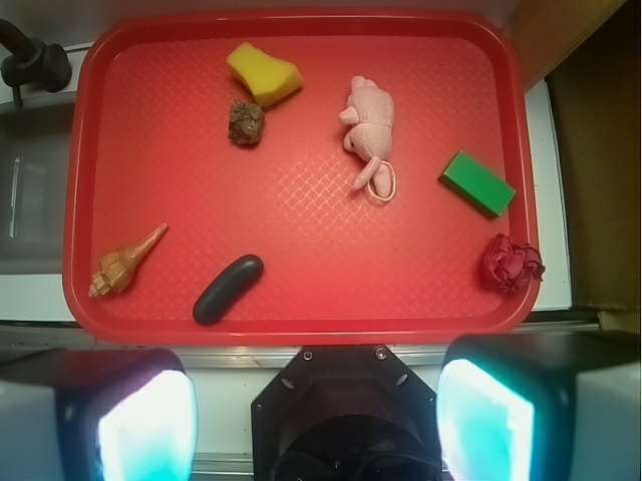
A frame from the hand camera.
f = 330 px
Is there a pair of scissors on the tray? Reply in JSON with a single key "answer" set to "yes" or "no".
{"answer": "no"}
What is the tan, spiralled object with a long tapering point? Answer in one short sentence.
It is a seashell.
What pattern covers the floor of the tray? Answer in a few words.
A fine embossed crosshatch texture
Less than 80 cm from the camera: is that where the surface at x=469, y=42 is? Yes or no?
Yes
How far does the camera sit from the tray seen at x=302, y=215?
Roughly 30.9 cm
